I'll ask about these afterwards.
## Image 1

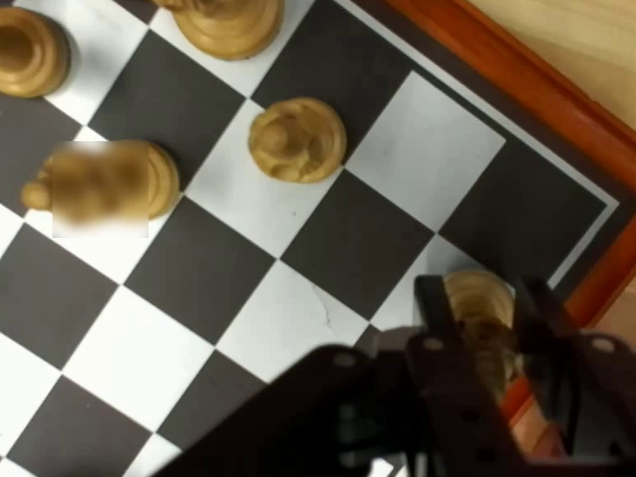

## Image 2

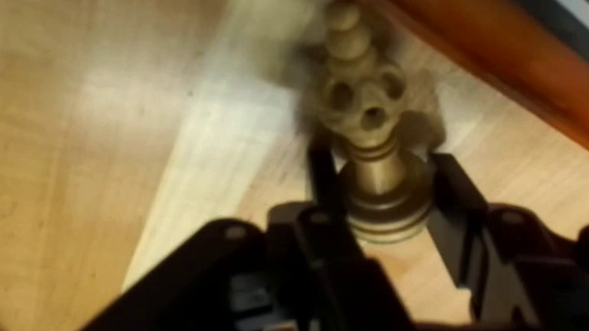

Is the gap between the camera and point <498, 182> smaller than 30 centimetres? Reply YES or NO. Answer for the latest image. YES.
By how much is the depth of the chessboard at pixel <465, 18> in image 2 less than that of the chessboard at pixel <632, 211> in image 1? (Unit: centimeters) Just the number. 9.4
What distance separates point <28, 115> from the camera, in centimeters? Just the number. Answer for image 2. 14.6
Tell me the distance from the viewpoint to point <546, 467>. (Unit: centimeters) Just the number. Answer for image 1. 8.9
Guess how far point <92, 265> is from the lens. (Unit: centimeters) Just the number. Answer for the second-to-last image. 21.9
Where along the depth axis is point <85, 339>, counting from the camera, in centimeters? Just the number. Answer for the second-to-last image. 22.3
